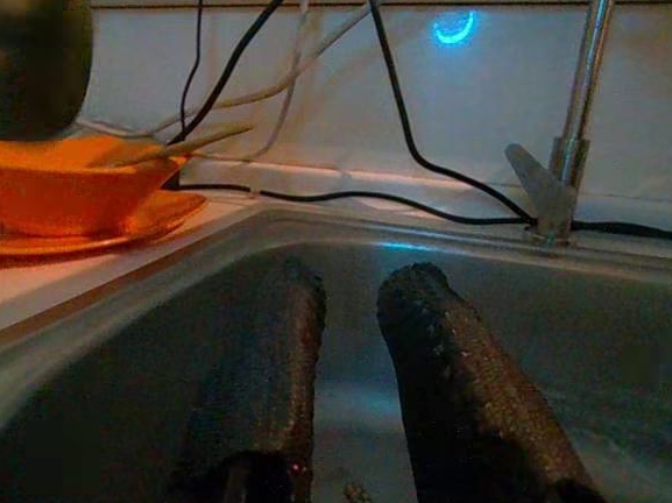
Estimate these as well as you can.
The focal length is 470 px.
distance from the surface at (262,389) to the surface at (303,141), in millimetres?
440 millimetres

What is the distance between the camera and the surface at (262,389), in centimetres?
6.2 centimetres

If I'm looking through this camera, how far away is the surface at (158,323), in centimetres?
26.4 centimetres

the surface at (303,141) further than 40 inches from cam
Nope

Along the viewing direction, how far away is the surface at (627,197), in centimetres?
41.1 centimetres

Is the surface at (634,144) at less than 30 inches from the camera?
Yep

